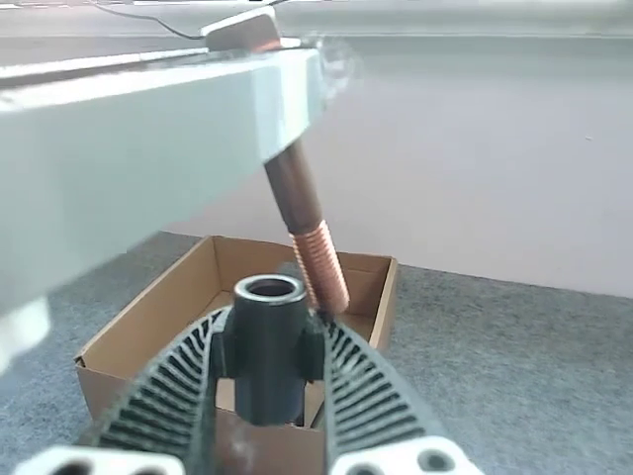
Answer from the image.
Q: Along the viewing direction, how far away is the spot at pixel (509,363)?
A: It's roughly 14.6 in from the lens.
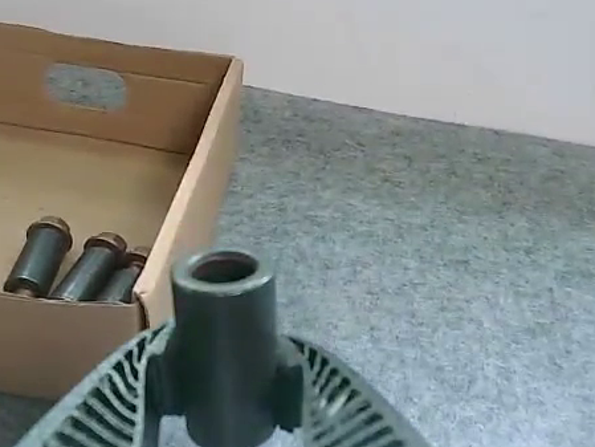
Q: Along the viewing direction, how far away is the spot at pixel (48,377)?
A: It's roughly 8.6 in from the lens.
